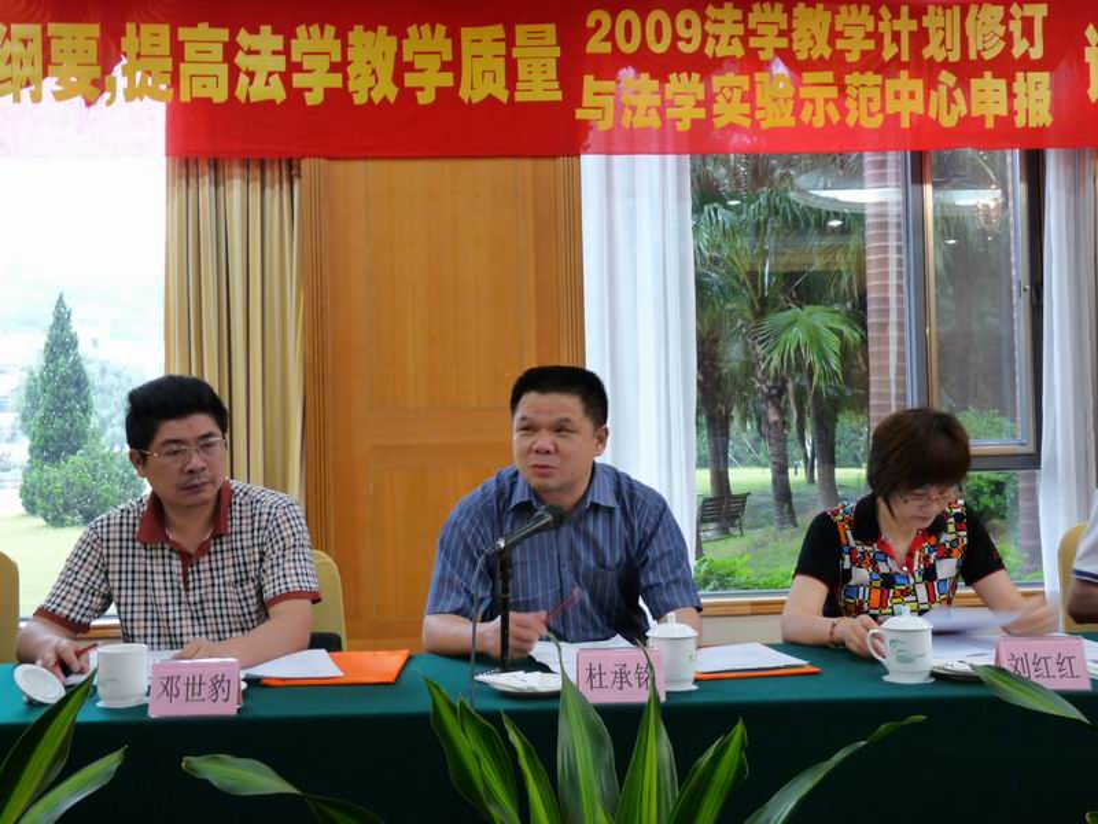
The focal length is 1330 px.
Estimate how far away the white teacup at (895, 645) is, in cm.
226.0
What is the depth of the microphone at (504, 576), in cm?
246.0
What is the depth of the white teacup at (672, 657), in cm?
228.5
